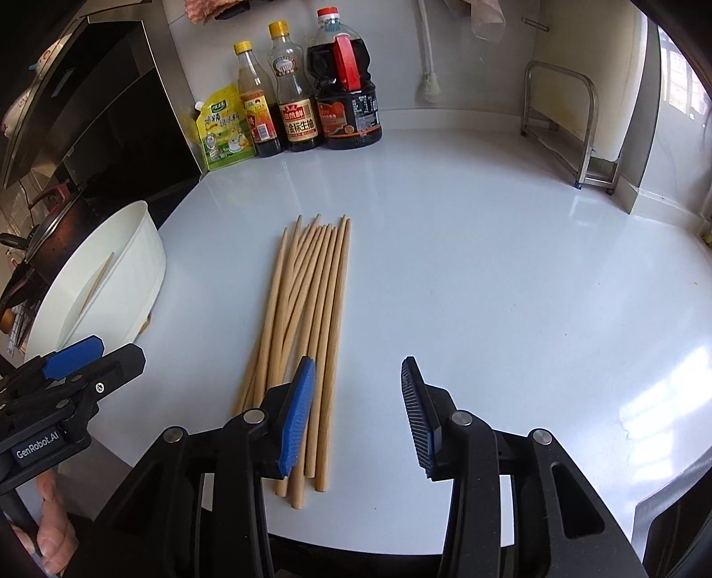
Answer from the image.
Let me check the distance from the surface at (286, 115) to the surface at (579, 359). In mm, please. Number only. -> 517
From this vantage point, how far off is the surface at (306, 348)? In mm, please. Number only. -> 186
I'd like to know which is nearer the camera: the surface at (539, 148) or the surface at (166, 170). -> surface at (539, 148)
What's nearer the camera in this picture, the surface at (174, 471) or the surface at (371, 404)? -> surface at (174, 471)
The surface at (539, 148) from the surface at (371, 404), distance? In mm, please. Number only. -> 507
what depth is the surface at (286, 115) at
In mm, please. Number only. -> 379
